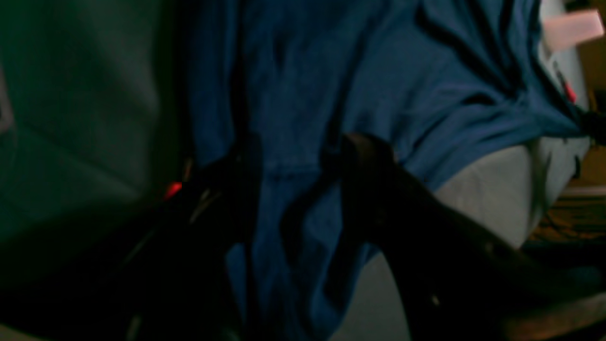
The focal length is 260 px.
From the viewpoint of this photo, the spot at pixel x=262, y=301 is 134 millimetres away.
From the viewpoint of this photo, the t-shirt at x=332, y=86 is 169 millimetres away.
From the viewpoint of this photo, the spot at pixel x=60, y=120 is 103 millimetres away.
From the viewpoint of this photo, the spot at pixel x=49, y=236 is 99 millimetres away.
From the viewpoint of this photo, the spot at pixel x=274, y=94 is 146 millimetres away.
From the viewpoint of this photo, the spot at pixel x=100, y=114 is 110 millimetres away.
